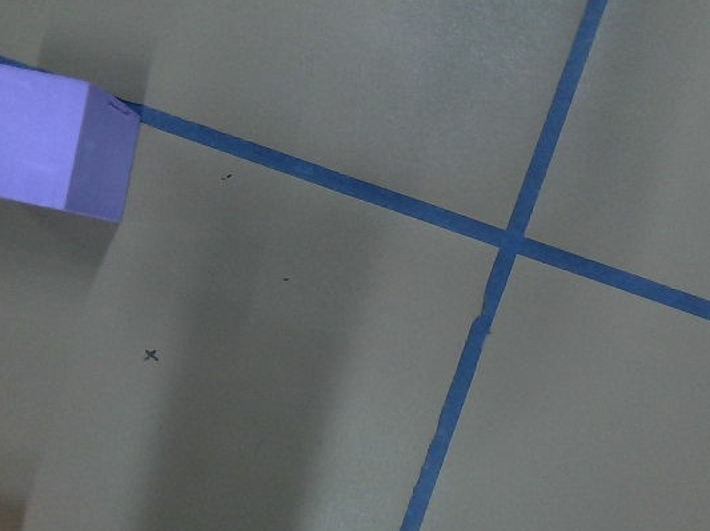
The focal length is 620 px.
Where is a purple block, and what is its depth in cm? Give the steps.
Pixel: (39, 137)
Edge pixels: (29, 203), (56, 75)
Apparent size = √((56 - 29)² + (203 - 75)²) = 131 px
Physical size ≈ 5.9 cm
Distance from the camera = focal length · physical size / apparent size = 620 · 5.9 / 131 = 27.9 cm
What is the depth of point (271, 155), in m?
0.34
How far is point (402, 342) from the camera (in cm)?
33.5
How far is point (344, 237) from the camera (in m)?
0.34
